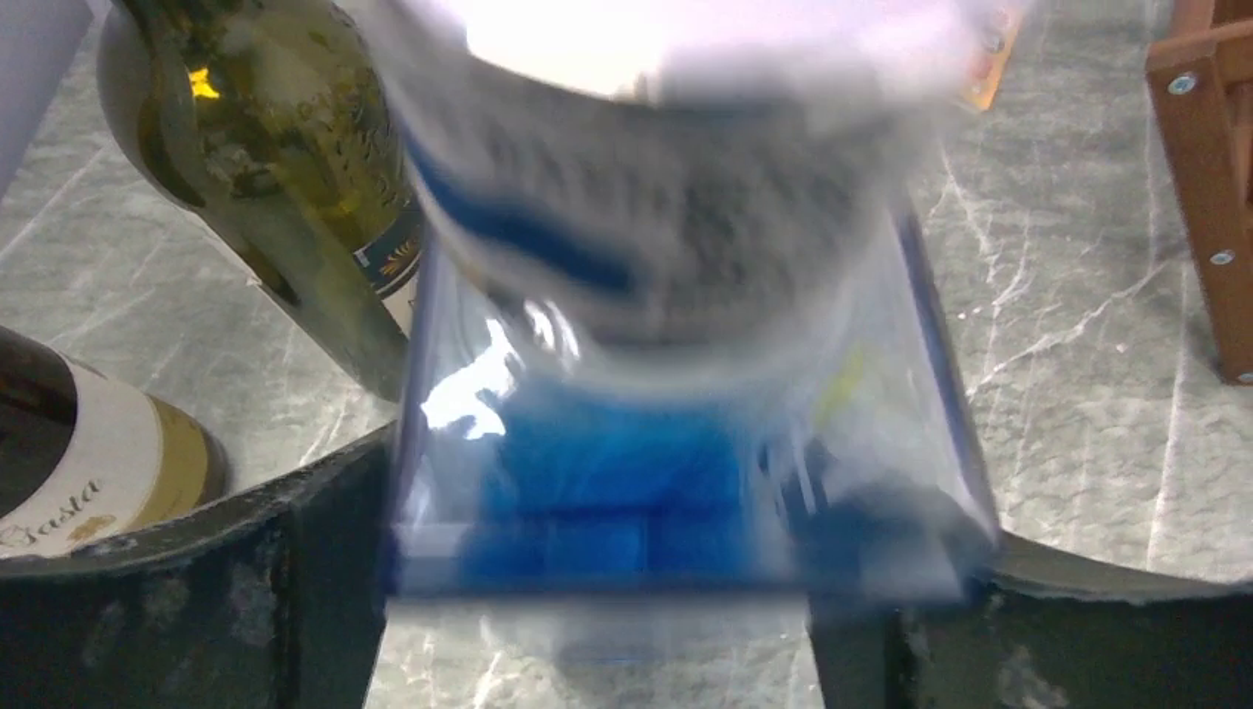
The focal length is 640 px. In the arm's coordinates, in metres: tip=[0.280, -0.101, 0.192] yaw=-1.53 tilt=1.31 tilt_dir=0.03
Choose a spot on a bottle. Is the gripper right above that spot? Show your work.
Bottle: pixel (241, 92)
Spot straight below the gripper: (590, 544)
Offset right in the picture ≈ -0.092 m
Offset up in the picture ≈ 0.079 m
Picture right, in the arm's axes = (cos(yaw), sin(yaw)) = (cos(-1.53), sin(-1.53)) = (0.041, -0.999)
Picture up, in the arm's axes = (-sin(yaw), cos(yaw)) = (0.999, 0.041)
Move = offset right · picture right + offset up · picture up = -0.092 · (0.041, -0.999) + 0.079 · (0.999, 0.041) = (0.075, 0.095) m
Goal = tip + move = (0.280, -0.101) + (0.075, 0.095) = (0.355, -0.006) m
Length of the move = √(0.075² + 0.095²) = 0.121 m
Lined up (within 0.02 m)? 0.121 ≥ 0.02, so no
